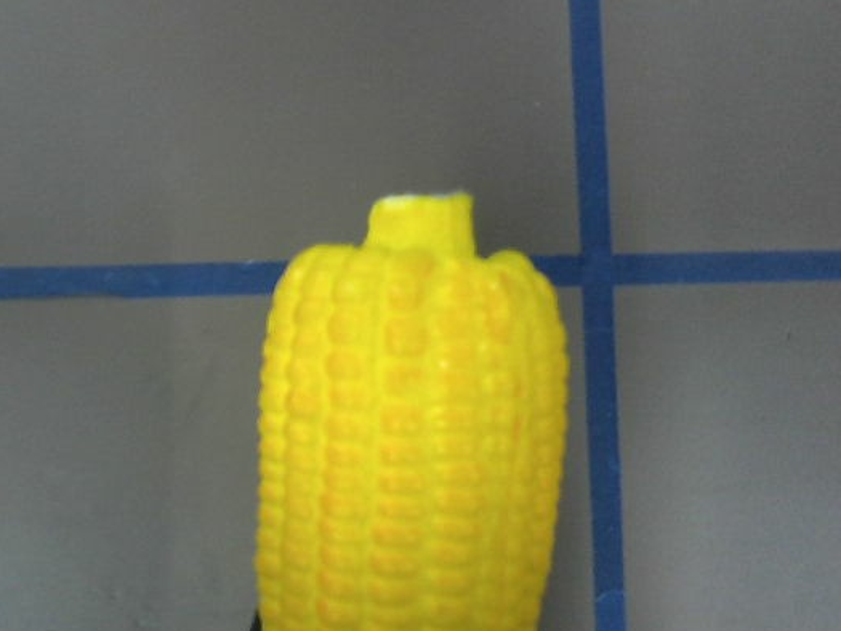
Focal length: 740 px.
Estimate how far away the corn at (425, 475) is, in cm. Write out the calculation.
True size ≈ 4.9 cm
Opposite edges: (260, 472), (559, 478)
Apparent size = √((559 - 260)² + (478 - 472)²) = 299 px
Depth = focal length · true size / apparent size = 740 · 4.9 / 299 = 12.1 cm
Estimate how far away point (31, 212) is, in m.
0.212
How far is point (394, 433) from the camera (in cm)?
11.1
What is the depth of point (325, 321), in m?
0.117
